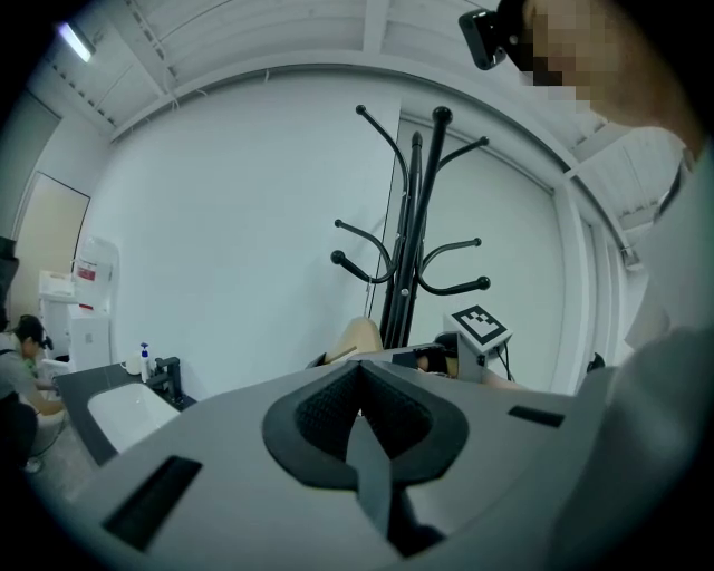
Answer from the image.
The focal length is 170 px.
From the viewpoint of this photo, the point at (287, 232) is 22.6 inches away.
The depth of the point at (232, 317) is 21.0 inches.
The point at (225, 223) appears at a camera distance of 22.4 inches.
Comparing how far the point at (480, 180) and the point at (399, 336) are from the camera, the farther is the point at (480, 180).
